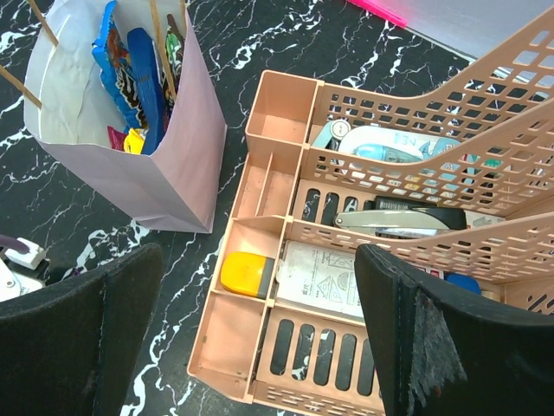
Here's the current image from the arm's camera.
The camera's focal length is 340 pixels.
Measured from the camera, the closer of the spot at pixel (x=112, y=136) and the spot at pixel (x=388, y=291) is the spot at pixel (x=388, y=291).
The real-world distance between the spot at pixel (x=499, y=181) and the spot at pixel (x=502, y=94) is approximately 0.085 m.
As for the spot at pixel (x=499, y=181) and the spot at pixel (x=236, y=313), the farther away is the spot at pixel (x=236, y=313).
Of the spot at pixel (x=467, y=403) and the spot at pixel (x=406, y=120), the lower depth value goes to the spot at pixel (x=467, y=403).
